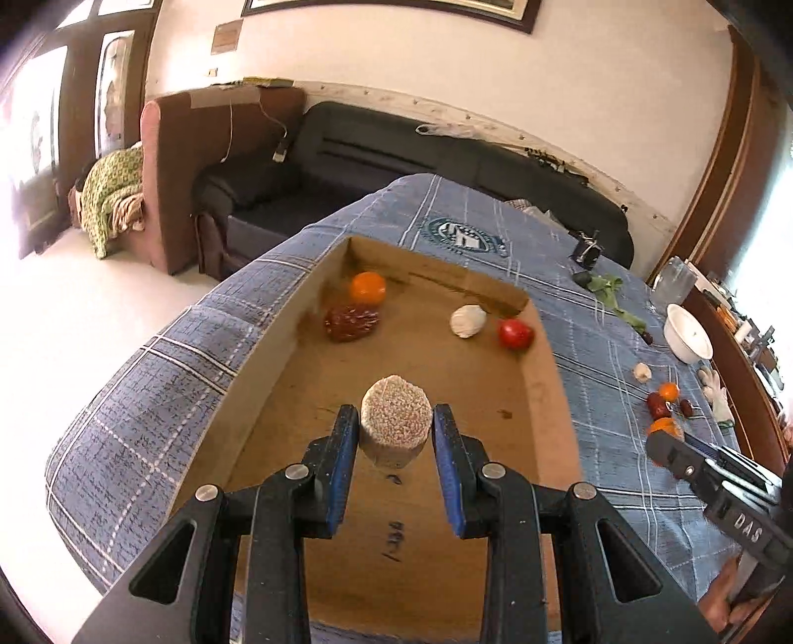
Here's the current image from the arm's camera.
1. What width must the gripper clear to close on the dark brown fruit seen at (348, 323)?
The breadth of the dark brown fruit seen at (348, 323) is about 2.7 cm.
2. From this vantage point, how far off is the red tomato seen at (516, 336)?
The red tomato seen at (516, 336) lies at roughly 26.8 cm from the camera.
